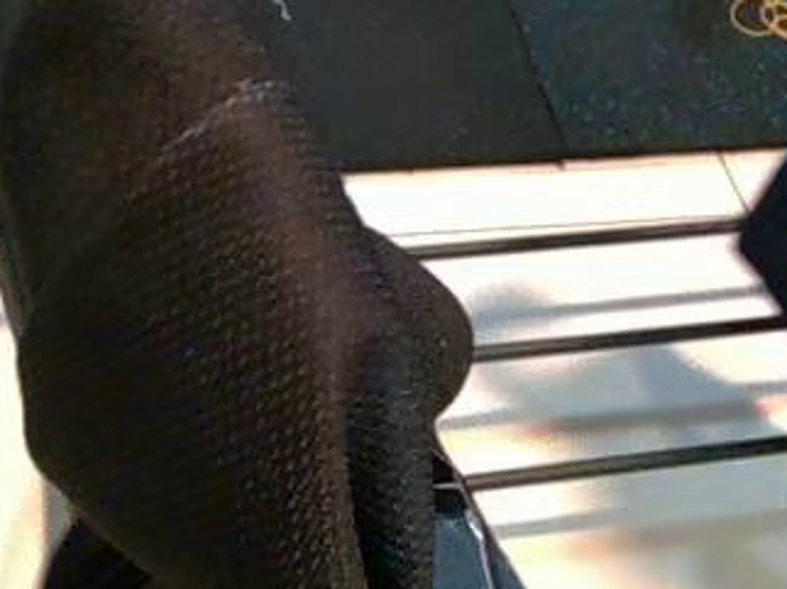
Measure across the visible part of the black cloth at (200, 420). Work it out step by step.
Actual size ≈ 3.6 cm
Edges: (29, 444), (460, 384)
Size in the image = √((460 - 29)² + (444 - 384)²) = 435 px
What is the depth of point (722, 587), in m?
0.791
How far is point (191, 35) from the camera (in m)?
0.076
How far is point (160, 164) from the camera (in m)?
0.070
